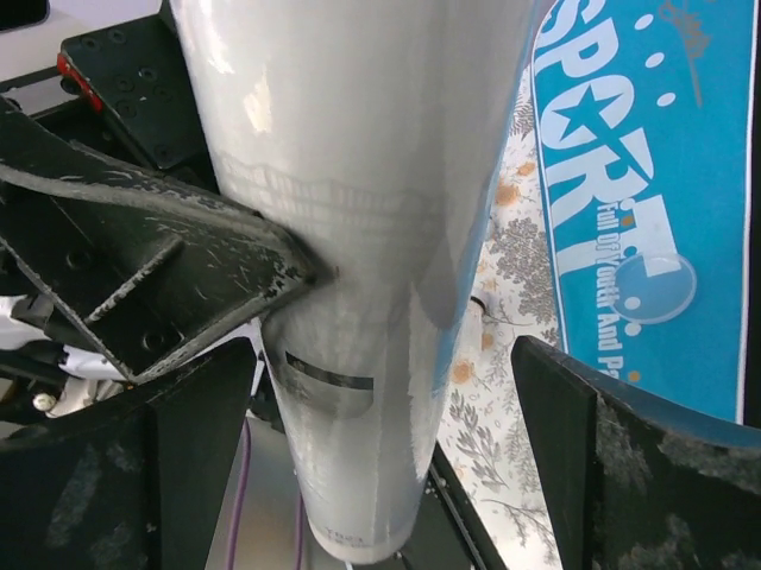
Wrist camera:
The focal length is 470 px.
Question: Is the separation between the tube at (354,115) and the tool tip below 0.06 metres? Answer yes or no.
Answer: no

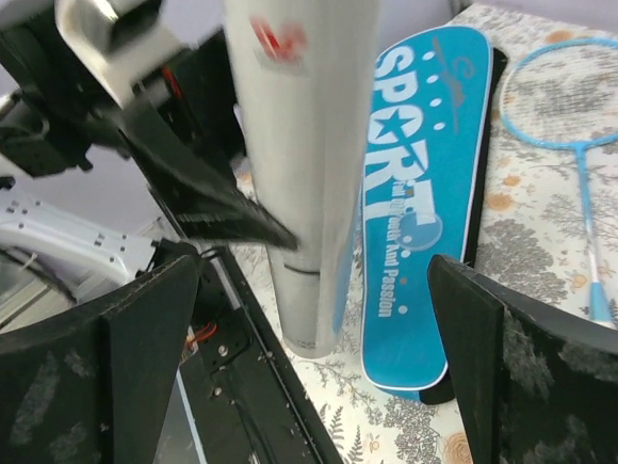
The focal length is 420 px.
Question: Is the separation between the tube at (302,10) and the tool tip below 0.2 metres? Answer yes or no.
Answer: yes

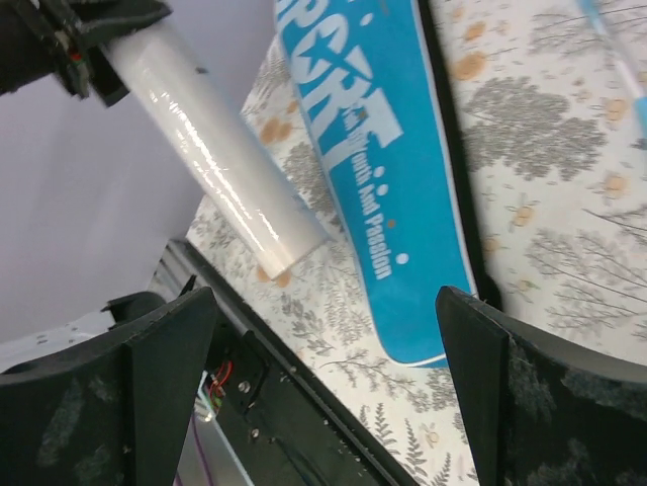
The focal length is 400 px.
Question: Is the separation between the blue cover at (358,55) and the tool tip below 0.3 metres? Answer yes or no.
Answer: no

